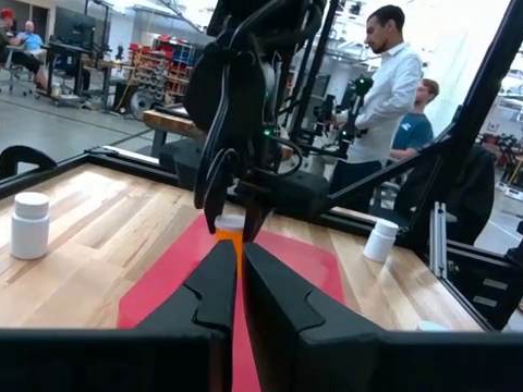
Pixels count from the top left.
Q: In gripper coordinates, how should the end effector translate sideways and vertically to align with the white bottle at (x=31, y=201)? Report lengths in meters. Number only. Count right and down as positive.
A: [-0.211, 0.081]
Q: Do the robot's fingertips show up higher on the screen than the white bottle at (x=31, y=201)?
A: no
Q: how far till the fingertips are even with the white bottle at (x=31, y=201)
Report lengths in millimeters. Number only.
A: 270
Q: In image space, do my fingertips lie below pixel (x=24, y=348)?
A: no
